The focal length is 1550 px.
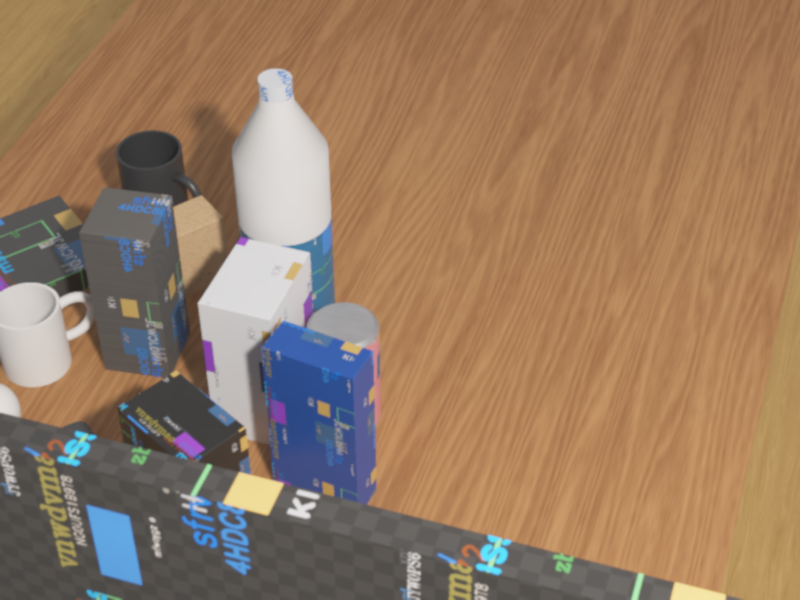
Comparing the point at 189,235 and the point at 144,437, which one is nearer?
the point at 144,437

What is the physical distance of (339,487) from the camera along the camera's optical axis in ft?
4.511

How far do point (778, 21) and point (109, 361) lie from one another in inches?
39.24

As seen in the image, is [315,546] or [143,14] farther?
[143,14]

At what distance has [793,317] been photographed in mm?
2896

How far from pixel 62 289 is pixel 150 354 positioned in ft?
0.519

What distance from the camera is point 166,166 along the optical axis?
160.0cm

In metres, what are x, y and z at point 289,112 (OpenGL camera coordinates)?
(-0.098, 0.166, -1.369)

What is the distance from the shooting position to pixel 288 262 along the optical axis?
4.585ft

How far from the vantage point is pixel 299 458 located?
4.510 feet

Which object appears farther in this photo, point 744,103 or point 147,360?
point 744,103

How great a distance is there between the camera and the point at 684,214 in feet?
5.597

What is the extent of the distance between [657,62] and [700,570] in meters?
0.786

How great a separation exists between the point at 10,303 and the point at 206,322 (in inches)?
10.04

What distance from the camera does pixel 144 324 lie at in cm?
147.7

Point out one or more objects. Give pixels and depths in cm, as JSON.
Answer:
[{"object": "mug", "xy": [41, 342], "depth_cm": 148.2}]

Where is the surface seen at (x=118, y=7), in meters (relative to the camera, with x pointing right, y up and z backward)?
(-0.674, 0.700, -3.701)

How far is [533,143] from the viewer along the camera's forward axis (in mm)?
1803
